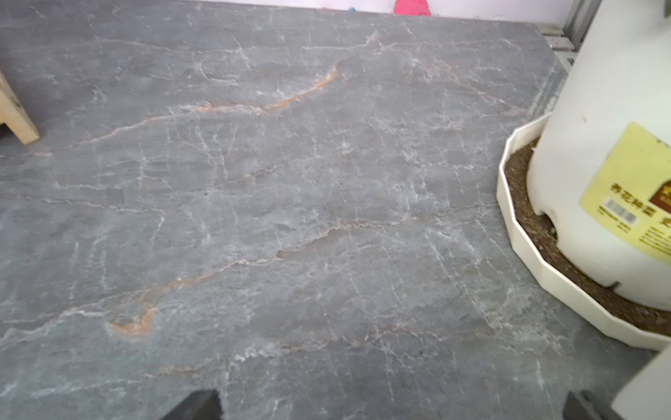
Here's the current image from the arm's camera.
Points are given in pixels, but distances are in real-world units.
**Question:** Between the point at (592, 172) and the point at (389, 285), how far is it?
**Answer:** around 11.2 cm

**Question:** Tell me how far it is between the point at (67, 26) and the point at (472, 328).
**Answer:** around 38.3 cm

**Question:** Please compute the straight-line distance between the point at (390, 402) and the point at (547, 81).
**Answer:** around 28.8 cm

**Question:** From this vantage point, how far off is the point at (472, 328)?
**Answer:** around 17.5 cm

